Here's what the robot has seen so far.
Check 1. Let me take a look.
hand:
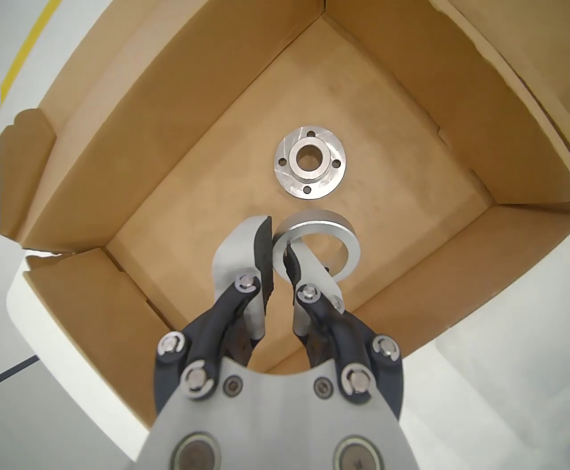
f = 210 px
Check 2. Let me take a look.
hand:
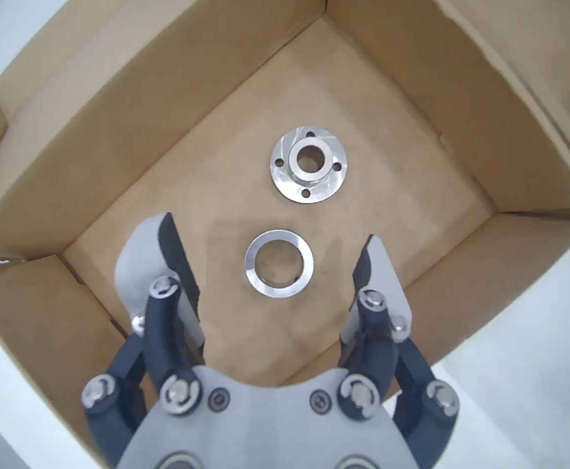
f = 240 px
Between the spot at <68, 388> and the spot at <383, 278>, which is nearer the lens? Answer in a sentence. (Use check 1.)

Comparing how far the spot at <383, 278> and the spot at <68, 388> are from the camera, the nearer is the spot at <383, 278>.

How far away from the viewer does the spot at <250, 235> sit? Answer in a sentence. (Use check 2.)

The camera sees the spot at <250, 235> at a depth of 184 mm.

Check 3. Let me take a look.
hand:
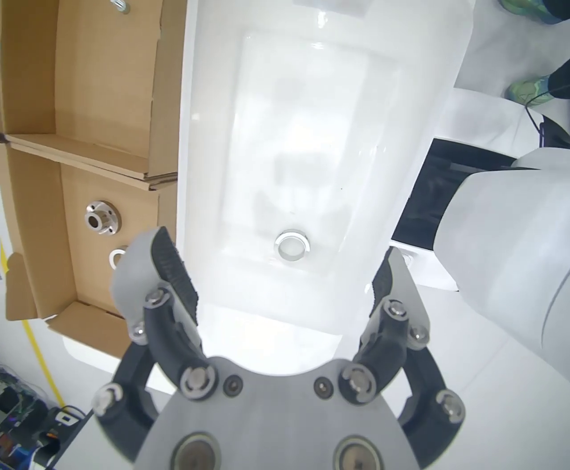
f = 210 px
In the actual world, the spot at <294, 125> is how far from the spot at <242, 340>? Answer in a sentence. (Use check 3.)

The estimated distance from the spot at <242, 340> to the spot at <294, 125> is 355 mm.

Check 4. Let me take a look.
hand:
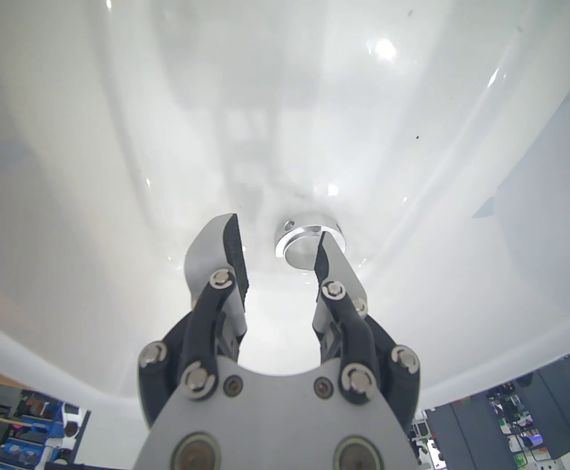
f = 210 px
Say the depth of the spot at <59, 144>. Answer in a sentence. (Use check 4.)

From the lens, the spot at <59, 144> is about 105 mm away.

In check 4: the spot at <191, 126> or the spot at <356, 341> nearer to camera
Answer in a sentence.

Of the spot at <191, 126> and the spot at <356, 341>, nearest the camera position is the spot at <356, 341>.

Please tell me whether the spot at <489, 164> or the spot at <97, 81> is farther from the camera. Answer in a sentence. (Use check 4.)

In terms of distance to the camera, between the spot at <489, 164> and the spot at <97, 81> the larger belongs to the spot at <489, 164>.

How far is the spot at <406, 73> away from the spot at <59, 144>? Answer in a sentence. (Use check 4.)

Going straight from the spot at <406, 73> to the spot at <59, 144> covers 177 mm.

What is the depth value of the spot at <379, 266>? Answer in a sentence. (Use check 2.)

Relative to the camera, the spot at <379, 266> sits at a depth of 101 mm.

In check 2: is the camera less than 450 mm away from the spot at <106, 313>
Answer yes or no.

yes

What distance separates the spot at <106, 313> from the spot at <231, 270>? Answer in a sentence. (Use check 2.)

A string stretched from the spot at <106, 313> to the spot at <231, 270> would measure 113 mm.

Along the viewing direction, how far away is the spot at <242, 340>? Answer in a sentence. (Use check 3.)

The distance between the lens and the spot at <242, 340> is 383 mm.

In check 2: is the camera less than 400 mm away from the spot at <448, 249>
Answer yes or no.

yes

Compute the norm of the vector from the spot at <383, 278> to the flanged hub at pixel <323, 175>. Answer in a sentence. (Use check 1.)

distance from the spot at <383, 278> to the flanged hub at pixel <323, 175> is roughly 98 mm

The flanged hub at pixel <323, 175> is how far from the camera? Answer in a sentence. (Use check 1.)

Looking through the camera, the flanged hub at pixel <323, 175> is about 160 mm away.

